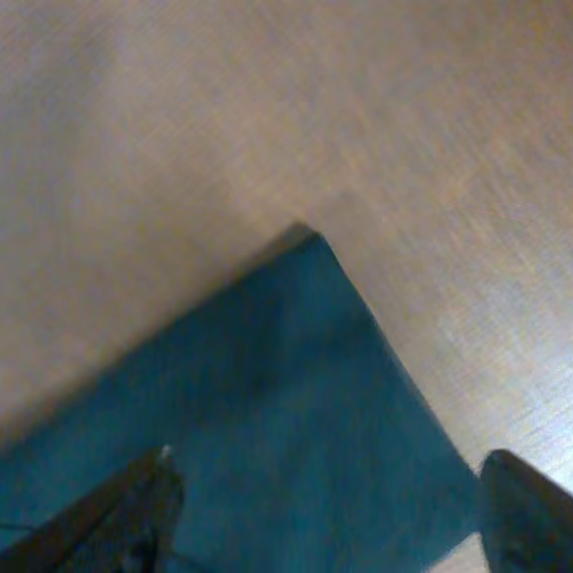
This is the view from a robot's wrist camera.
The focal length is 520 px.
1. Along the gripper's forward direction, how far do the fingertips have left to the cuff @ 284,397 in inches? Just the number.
3.3
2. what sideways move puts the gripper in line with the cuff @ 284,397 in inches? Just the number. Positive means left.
0.6
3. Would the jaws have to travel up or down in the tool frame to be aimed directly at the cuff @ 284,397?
down
